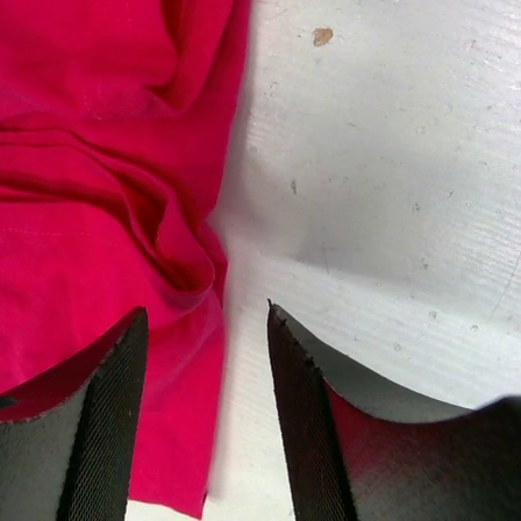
Prompt: Work out how far the red cloth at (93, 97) is from the camera's viewpoint. Answer in millimetres.
Response: 130 mm

Prompt: Should the hand be moved left or right to match up with the red cloth?
Response: left

